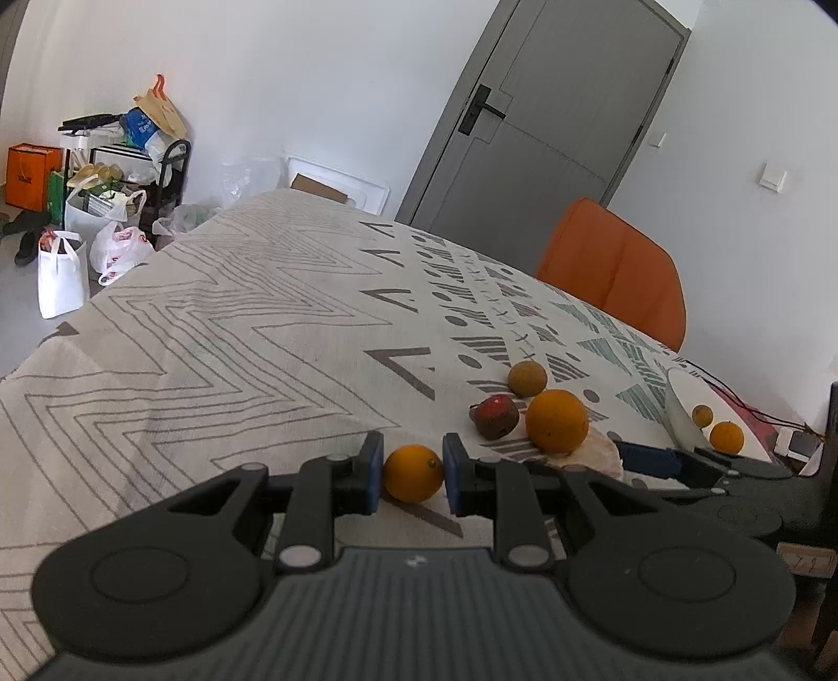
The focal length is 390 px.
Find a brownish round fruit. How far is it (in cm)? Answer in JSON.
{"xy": [526, 377], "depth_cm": 25.3}
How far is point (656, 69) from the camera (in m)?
1.232
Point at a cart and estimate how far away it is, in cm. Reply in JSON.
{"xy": [180, 150], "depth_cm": 125.0}
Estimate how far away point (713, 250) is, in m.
1.004
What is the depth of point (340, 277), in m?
0.291
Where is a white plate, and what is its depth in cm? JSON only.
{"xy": [681, 413], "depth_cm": 28.7}
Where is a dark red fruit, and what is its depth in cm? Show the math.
Pixel: (494, 416)
Edge pixels: (475, 427), (517, 406)
Size in the image = √((517 - 475)² + (427 - 406)²) = 47 px
Actual size ≈ 2.6 cm
Distance = focal length · actual size / size in the image = 390 · 2.6 / 47 = 21.6 cm
